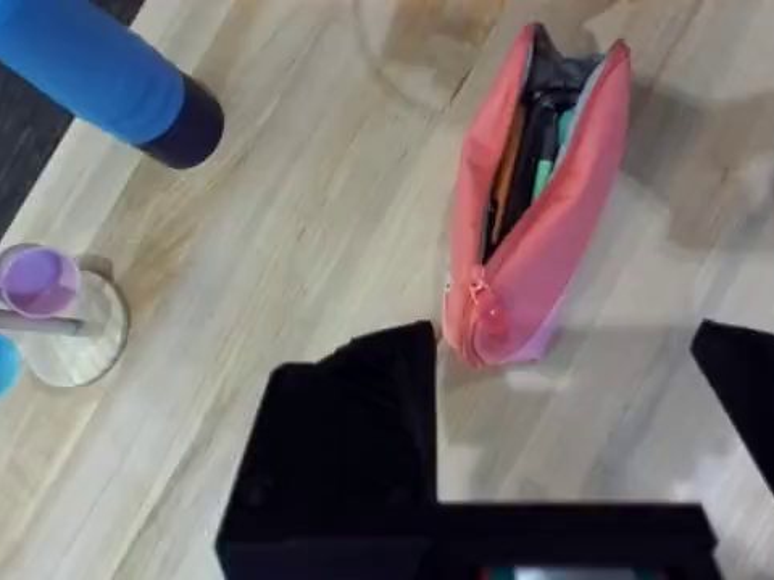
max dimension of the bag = 0.22 m
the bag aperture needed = 0.10 m
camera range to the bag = 0.35 m
